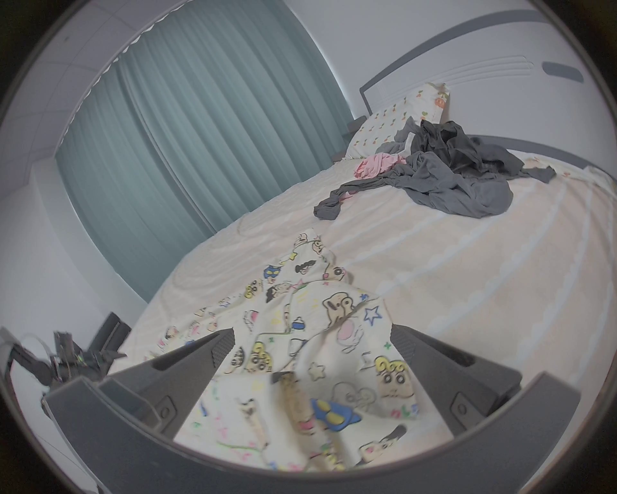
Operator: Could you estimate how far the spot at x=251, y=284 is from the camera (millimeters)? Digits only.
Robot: 321
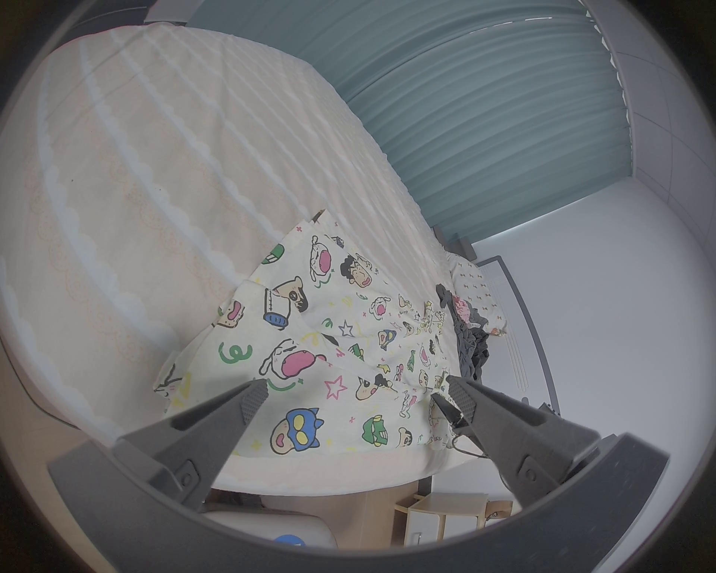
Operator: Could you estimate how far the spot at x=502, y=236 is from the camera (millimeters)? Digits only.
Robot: 1590
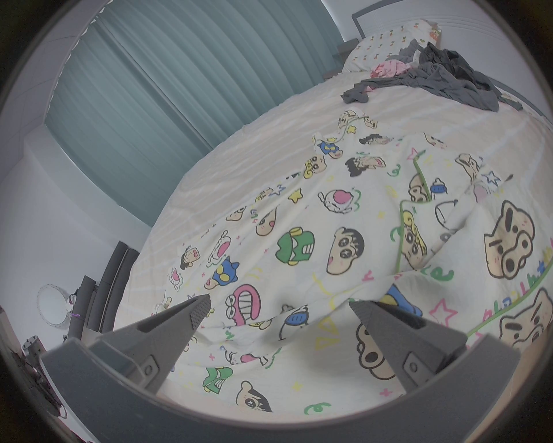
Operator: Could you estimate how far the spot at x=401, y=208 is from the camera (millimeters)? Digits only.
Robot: 110
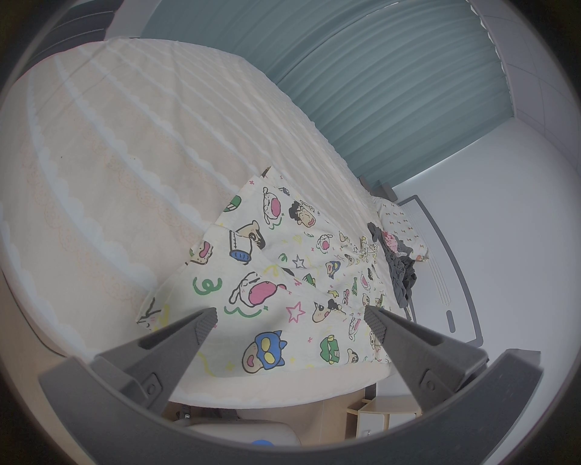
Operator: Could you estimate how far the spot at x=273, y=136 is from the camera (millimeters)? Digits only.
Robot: 383
